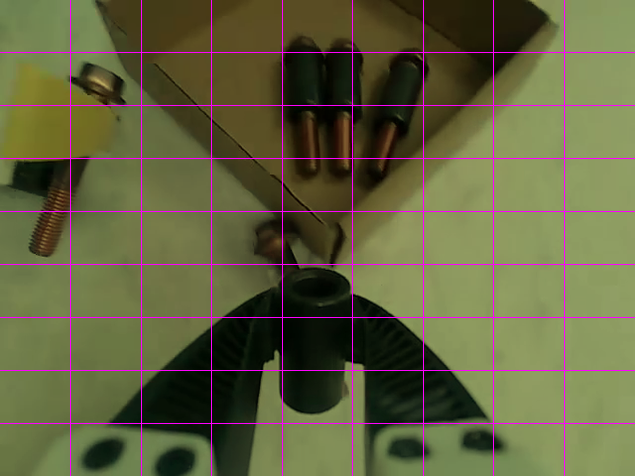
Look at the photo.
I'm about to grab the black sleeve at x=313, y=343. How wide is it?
1.8 centimeters
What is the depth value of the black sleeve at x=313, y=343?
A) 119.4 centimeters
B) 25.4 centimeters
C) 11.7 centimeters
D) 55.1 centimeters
C
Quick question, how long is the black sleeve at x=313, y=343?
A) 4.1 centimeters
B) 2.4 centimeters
A
